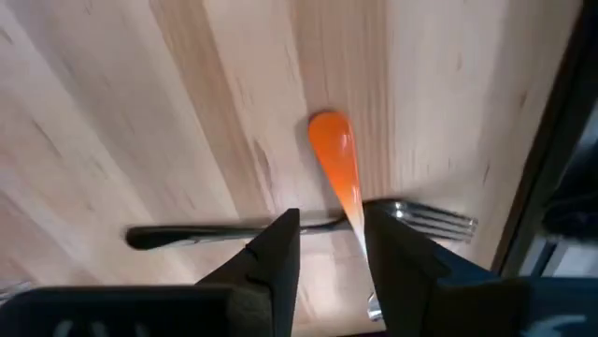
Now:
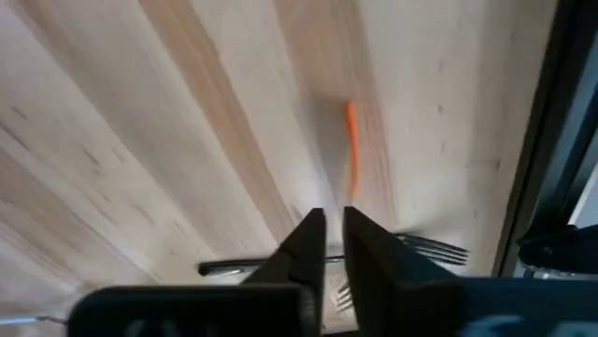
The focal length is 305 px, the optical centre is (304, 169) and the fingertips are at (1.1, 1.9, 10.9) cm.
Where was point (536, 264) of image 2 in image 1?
[565, 233]
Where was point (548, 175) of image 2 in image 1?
[592, 120]
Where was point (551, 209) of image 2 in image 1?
[590, 164]
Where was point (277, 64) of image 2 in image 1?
out of view
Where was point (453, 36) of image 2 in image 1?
out of view
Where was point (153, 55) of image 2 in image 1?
out of view
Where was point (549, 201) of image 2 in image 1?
[589, 154]
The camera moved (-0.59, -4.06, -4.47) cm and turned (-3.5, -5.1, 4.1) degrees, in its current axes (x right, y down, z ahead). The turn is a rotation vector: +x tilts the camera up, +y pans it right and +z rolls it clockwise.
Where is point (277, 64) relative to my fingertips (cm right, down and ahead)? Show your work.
Match in image 1: out of view, so can't triangulate
Depth ≈ 12.5 cm
Right of the camera = (x − centre x) × depth ÷ focal length = (277 − 304) × 12.5 ÷ 305 = -1.1 cm
Down from the camera = (y − centre y) × depth ÷ focal length = (64 − 169) × 12.5 ÷ 305 = -4.3 cm
From the fingertips = (right, down, depth) − fingertips = (-1.1, -4.3, 12.5) − (1.1, 1.9, 10.9) = (-2.2, -6.2, 1.6) cm
Between the fingers? no
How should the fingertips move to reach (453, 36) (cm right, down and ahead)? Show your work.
Match in image 1: out of view, so can't triangulate
Depth ≈ 11.9 cm
Right of the camera = (x − centre x) × depth ÷ focal length = (453 − 304) × 11.9 ÷ 305 = 5.8 cm
Down from the camera = (y − centre y) × depth ÷ focal length = (36 − 169) × 11.9 ÷ 305 = -5.2 cm
From the fingertips = (right, down, depth) − fingertips = (5.8, -5.2, 11.9) − (1.1, 1.9, 10.9) = (4.7, -7.1, 1.0) cm
Between the fingers? no
